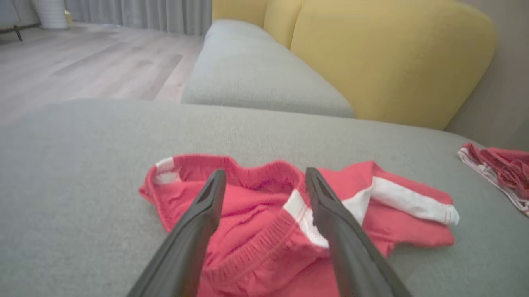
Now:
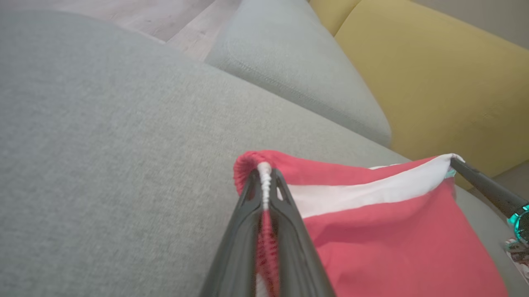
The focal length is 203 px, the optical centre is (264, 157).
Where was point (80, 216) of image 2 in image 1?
[109, 188]
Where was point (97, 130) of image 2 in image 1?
[109, 152]
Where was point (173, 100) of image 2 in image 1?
[151, 127]
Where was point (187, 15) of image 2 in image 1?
[163, 76]
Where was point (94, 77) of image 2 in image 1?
[100, 129]
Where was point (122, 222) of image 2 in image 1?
[131, 186]
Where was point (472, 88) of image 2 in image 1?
[395, 45]
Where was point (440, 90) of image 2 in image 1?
[375, 57]
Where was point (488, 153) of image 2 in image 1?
[435, 90]
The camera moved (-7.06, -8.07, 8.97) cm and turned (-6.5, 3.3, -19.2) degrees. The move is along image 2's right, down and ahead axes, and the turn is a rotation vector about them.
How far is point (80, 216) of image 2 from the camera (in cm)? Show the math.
Same point in image 1: (109, 188)
Lens distortion: too large to triangulate
Depth by eye ≈ 10.8 cm
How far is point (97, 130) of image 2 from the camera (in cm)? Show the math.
Same point in image 1: (109, 152)
Lens distortion: small
Corrected for the turn = (109, 152) rotated by (6.5, -3.3, 19.2) degrees = (101, 72)
Disparity in y = 72 - 130 = -58 px
Pixels from centre = 72 - 157 = -85 px
Depth = (focal length × move down - pixels from centre × move ahead) / disparity = (203 × (-8.07) - (-85) × 8.97) / (-58) = (-1638.21 - (-762.45)) / (-58) = -875.76 / (-58) = 15.1 cm
